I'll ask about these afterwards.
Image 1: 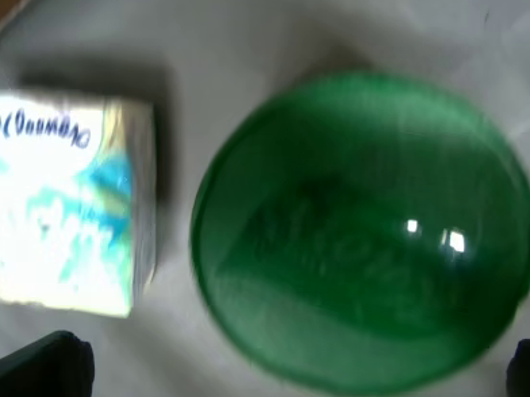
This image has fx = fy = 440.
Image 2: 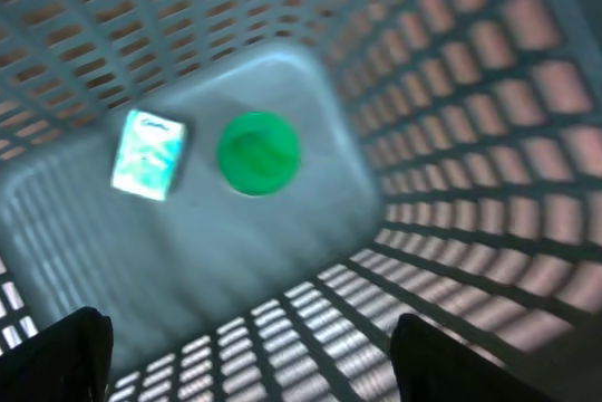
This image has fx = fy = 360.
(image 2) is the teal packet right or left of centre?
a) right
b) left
b
